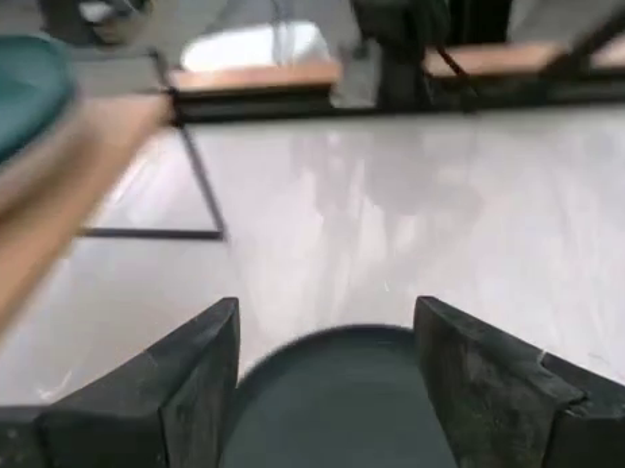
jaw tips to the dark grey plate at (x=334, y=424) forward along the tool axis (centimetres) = 12
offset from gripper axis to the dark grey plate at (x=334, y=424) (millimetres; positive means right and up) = 16, -140
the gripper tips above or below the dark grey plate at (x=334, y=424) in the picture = above
